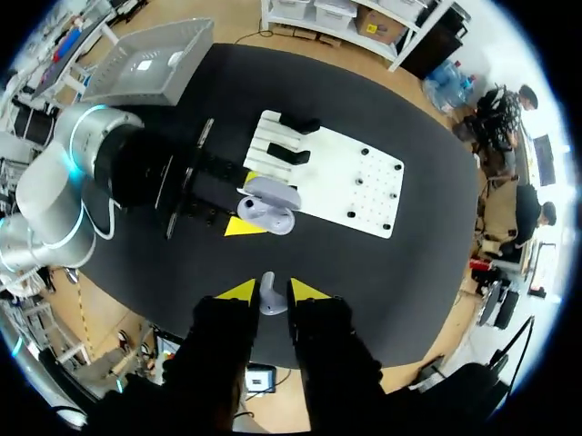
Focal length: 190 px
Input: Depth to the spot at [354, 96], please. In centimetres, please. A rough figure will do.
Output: Roughly 33 centimetres.
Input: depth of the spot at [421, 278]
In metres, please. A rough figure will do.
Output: Roughly 0.34 metres.
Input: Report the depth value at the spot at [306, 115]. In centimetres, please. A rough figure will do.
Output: Roughly 32 centimetres.
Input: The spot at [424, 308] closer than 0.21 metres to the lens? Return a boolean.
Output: False
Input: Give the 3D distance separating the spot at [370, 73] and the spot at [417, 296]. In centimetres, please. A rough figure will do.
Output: Roughly 159 centimetres.
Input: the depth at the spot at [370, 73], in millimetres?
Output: Roughly 1118 millimetres.
